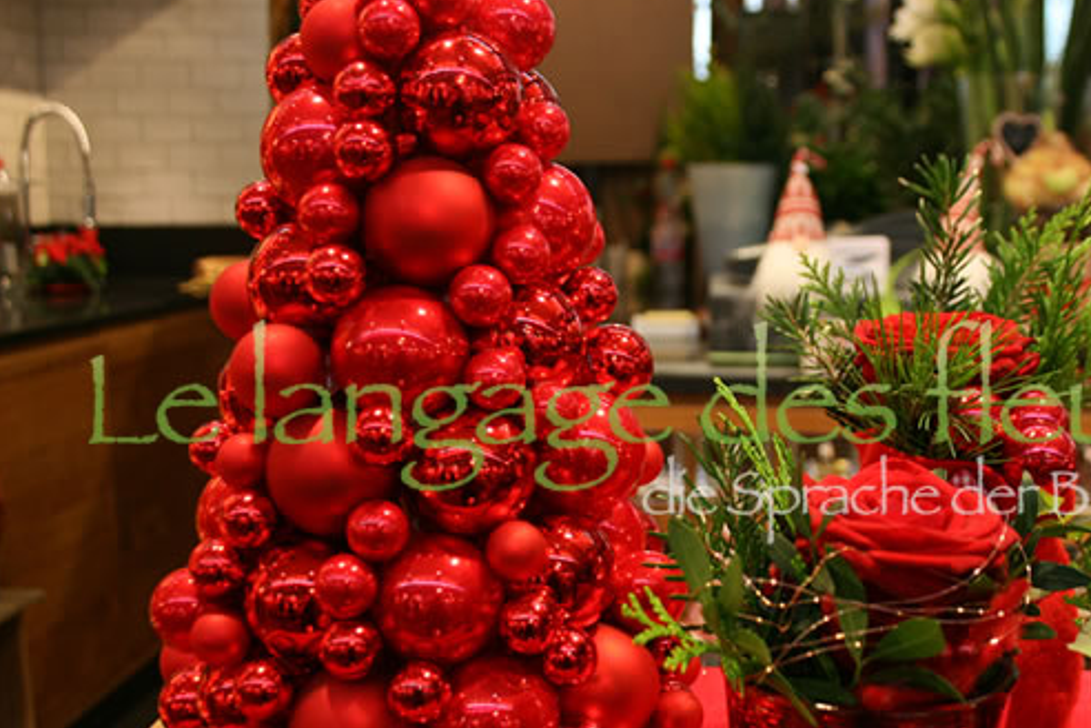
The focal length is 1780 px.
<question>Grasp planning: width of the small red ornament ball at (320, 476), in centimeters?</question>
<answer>5.2</answer>
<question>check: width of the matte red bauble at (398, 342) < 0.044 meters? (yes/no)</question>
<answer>no</answer>
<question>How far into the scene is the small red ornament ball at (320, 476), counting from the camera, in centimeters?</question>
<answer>84.8</answer>
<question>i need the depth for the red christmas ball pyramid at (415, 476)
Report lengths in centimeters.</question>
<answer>85.4</answer>
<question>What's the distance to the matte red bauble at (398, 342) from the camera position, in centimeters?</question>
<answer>84.4</answer>
